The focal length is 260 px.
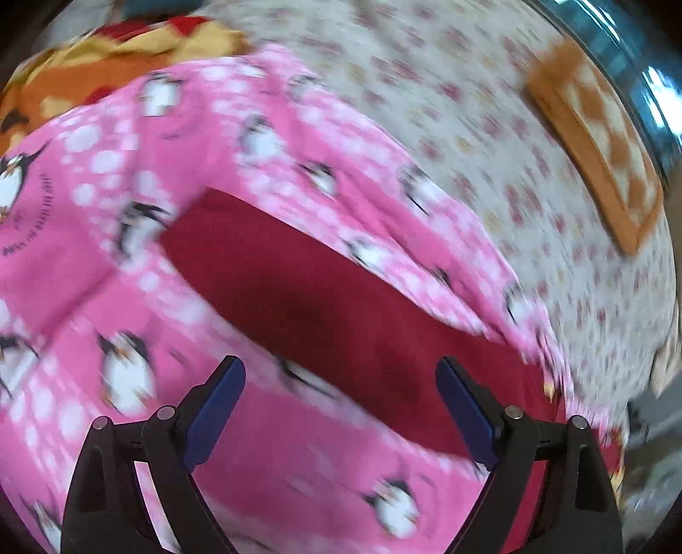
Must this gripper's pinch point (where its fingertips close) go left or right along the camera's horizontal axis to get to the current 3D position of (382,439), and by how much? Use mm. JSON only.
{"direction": "right", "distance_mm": 30}

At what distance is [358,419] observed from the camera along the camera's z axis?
0.537 feet

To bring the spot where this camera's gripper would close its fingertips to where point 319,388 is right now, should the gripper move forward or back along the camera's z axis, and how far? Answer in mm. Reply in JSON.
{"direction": "forward", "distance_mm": 33}

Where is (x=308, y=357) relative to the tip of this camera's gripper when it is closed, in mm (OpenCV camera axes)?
(-22, 13, 41)

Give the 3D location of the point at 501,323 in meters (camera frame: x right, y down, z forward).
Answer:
(0.208, 0.049, 0.295)

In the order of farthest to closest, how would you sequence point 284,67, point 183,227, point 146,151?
1. point 284,67
2. point 183,227
3. point 146,151

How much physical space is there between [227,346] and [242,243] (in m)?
0.080

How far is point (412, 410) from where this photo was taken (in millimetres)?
182

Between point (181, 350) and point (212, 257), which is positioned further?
point (212, 257)

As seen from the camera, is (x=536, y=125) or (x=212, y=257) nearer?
(x=212, y=257)

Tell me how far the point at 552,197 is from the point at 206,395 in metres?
0.447

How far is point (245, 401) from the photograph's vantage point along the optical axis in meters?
0.136

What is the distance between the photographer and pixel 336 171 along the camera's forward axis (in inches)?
10.51

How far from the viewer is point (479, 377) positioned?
219 millimetres

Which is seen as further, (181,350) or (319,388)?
(319,388)

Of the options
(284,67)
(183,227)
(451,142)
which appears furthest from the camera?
(451,142)

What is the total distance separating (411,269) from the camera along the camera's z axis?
11.57 inches

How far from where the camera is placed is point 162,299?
0.467ft

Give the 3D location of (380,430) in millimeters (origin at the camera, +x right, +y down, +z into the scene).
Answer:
(28, 103, 166)

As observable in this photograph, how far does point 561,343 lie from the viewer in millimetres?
331

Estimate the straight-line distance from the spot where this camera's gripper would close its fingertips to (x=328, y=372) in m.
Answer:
0.049

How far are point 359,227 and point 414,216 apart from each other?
63 mm

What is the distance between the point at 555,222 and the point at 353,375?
372 mm

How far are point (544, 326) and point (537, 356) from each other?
0.202ft

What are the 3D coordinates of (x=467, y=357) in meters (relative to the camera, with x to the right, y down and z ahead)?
(0.124, 0.070, 0.231)

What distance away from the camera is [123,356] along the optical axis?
4.36 inches

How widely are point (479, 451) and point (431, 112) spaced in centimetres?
35.4
